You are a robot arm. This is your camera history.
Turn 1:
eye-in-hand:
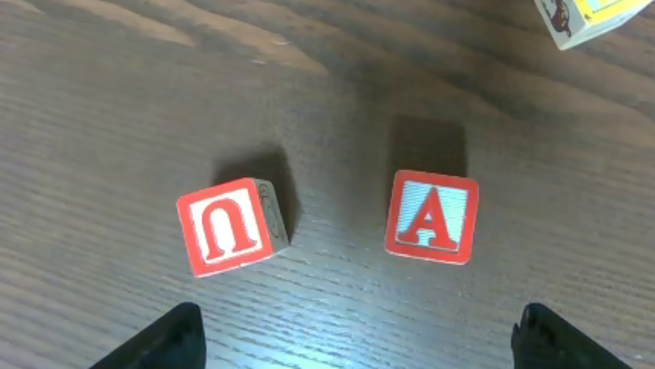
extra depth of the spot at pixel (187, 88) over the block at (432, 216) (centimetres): 4.5
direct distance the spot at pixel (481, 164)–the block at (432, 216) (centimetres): 4.3
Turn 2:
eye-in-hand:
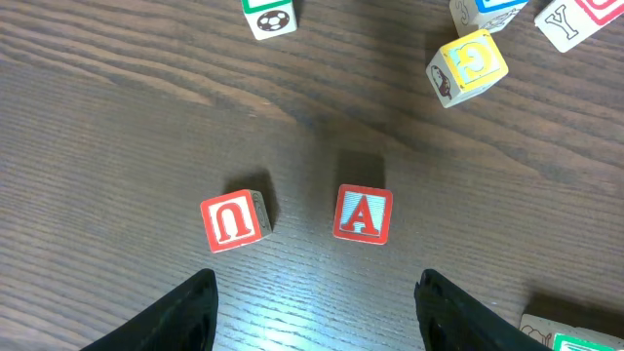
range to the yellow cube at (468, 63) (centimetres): 17.9
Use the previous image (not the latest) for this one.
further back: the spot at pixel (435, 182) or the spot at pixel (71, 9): spot at pixel (71, 9)
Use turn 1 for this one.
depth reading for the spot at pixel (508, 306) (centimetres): 19.9
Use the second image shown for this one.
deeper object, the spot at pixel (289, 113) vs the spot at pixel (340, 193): spot at pixel (289, 113)
